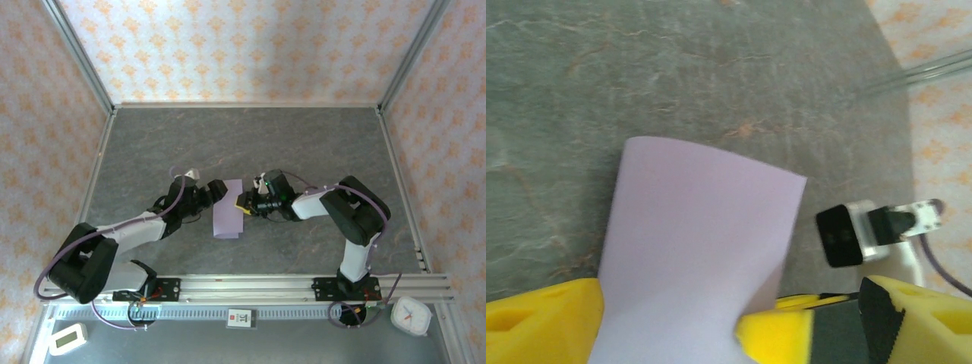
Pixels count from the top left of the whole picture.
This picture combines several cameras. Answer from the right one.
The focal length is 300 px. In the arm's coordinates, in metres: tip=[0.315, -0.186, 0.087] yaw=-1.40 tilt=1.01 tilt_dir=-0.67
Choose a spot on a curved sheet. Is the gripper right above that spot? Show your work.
Curved sheet: pixel (698, 242)
Spot straight below the gripper: (638, 276)
Offset right in the picture ≈ 0.023 m
Offset up in the picture ≈ 0.014 m
Picture right, in the arm's axes = (cos(yaw), sin(yaw)) = (cos(-1.40), sin(-1.40)) = (0.170, -0.985)
Picture up, in the arm's axes = (-sin(yaw), cos(yaw)) = (0.985, 0.170)
Move = offset right × picture right + offset up × picture up = 0.023 × (0.170, -0.985) + 0.014 × (0.985, 0.170) = (0.018, -0.020) m
Target = tip + move = (0.315, -0.186) + (0.018, -0.020) = (0.333, -0.206) m
Distance to move = √(0.018² + (-0.020)²) = 0.027 m
Lined up (within 0.02 m)? 0.027 ≥ 0.02, so no
